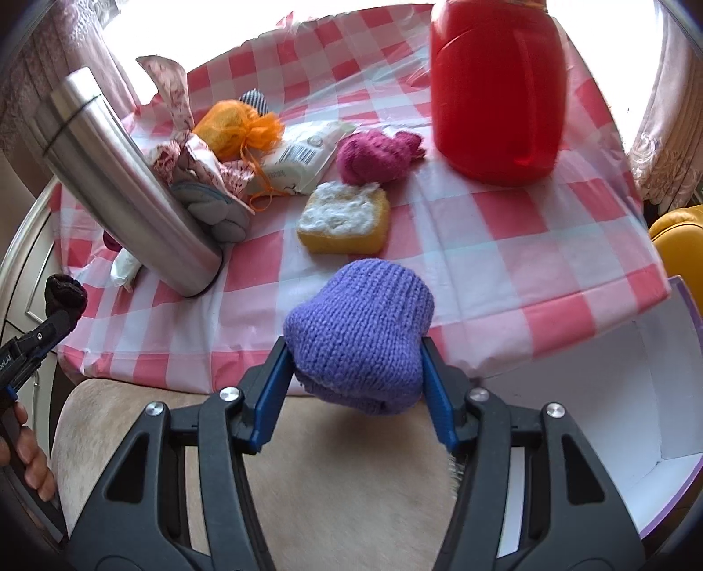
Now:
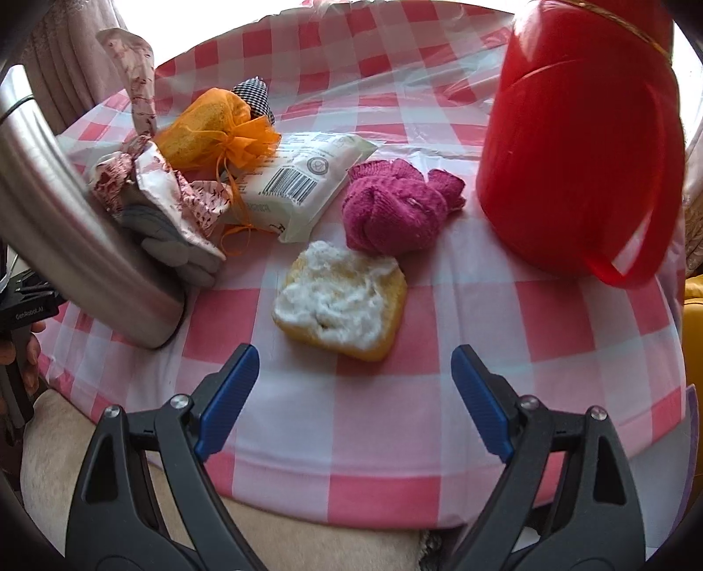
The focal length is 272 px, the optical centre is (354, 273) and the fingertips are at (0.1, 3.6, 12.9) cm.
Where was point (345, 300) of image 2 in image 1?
[346, 206]
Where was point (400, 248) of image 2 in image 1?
[379, 178]
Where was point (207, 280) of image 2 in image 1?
[240, 233]
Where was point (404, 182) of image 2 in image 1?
[377, 138]
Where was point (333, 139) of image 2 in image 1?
[323, 124]
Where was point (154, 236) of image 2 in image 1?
[199, 200]
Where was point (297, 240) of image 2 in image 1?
[307, 192]
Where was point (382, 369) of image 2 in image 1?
[380, 257]
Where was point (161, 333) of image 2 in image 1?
[204, 280]
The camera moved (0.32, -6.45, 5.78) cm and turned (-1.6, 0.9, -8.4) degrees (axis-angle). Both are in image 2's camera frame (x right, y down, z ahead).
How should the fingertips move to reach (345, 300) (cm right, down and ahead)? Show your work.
Match in image 1: (346, 206)
Lens distortion: small
With the camera's turn undone = (346, 206) rotated by (1.6, -0.9, 8.4) degrees = (352, 197)
Disparity in y = 197 - 300 = -103 px
Pixels from centre = 197 - 273 = -76 px
Depth = (focal length × move down - pixels from centre × move ahead) / disparity = (272 × (-6.45) - (-76) × 5.78) / (-103) = (-1754.4 - (-439.28)) / (-103) = -1315.12 / (-103) = 12.8 cm
Right of the camera = (x - centre x) × depth / focal length = (345 - 354) × 12.8 / 272 = -0.4 cm
Down from the camera = (y - centre y) × depth / focal length = (300 - 273) × 12.8 / 272 = 1.3 cm
From the fingertips = (right, down, depth) - fingertips = (-0.4, 1.3, 12.8) - (0.1, 3.6, 12.9) = (-0.5, -2.3, -0.1) cm
Between the fingers? no
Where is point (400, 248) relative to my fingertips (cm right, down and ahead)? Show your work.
Match in image 1: (379, 178)
Lens distortion: too large to triangulate
Depth ≈ 14.3 cm
Right of the camera = (x - centre x) × depth / focal length = (400 - 354) × 14.3 / 272 = 2.4 cm
Down from the camera = (y - centre y) × depth / focal length = (248 - 273) × 14.3 / 272 = -1.3 cm
From the fingertips = (right, down, depth) - fingertips = (2.4, -1.3, 14.3) - (0.1, 3.6, 12.9) = (2.3, -4.9, 1.4) cm
Between the fingers? no
